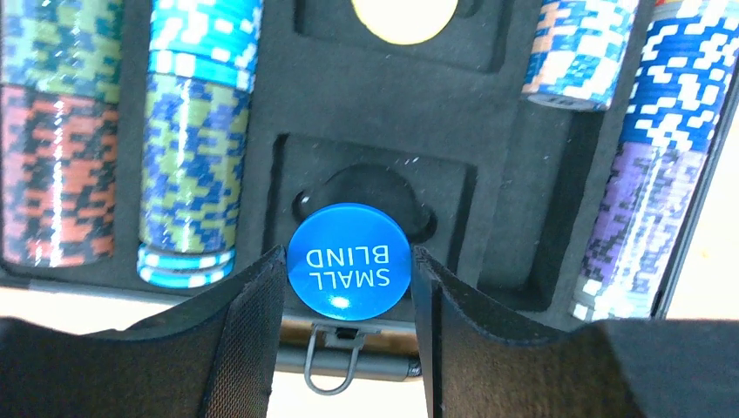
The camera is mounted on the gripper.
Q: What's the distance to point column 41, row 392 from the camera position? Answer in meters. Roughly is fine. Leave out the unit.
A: 0.04
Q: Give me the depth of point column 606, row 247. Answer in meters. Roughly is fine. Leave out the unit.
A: 0.18
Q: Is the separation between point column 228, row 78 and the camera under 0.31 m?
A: Yes.
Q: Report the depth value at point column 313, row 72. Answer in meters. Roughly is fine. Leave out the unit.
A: 0.15
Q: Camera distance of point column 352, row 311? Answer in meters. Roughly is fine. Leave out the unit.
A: 0.15
